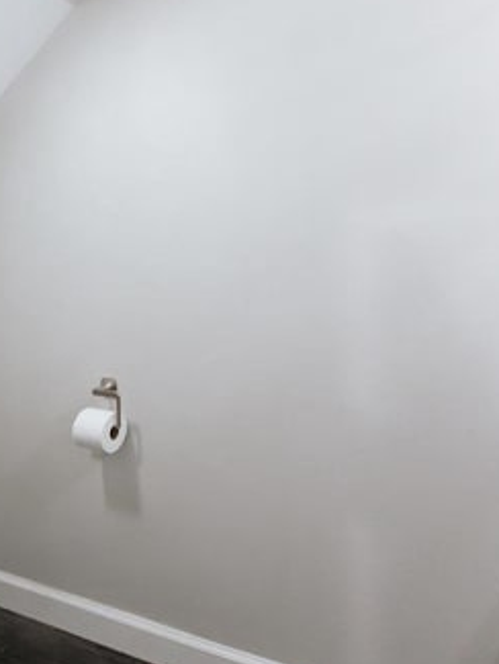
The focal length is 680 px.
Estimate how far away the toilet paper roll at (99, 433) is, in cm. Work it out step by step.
Edges: (70, 431), (128, 431)
Physical span ≈ 16.5 cm
Span in the image = 128 − 70 = 58 px
Depth = focal length × physical span / span in the image = 680 × 16.5 / 58 = 193.4 cm
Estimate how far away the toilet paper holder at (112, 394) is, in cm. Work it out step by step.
Edges: (102, 377), (116, 438)
Physical span ≈ 18.7 cm
Span in the image = √((116 − 102)² + (438 − 377)²) = 63 px
Depth = focal length × physical span / span in the image = 680 × 18.7 / 63 = 201.8 cm
